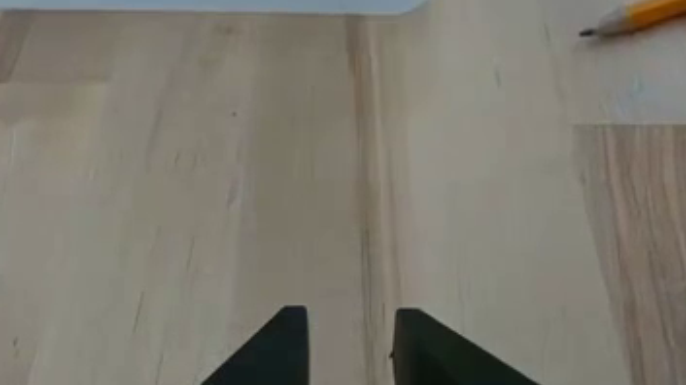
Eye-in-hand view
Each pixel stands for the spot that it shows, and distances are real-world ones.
**Question:** Estimate the distance that separates point <288, 249> and point <564, 10>.
**Answer:** About 12 centimeters.

**Question:** Estimate the distance that separates point <638, 65> and point <28, 152>.
**Answer:** About 18 centimeters.

**Question:** Estimate the distance that separates point <595, 69> and point <187, 164>.
**Answer:** About 13 centimeters.

**Question:** Depth difference? point <564, 10> vs. point <187, 164>.
**Answer:** About 4 centimeters.

**Question:** What is the depth value of point <638, 65>?
**Answer:** About 20 centimeters.

**Question:** How far is point <595, 69> from where the picture was taken?
**Answer:** About 20 centimeters.

**Question:** Point <663, 76> or point <288, 249>, which one's closer?
**Answer:** Point <288, 249>.

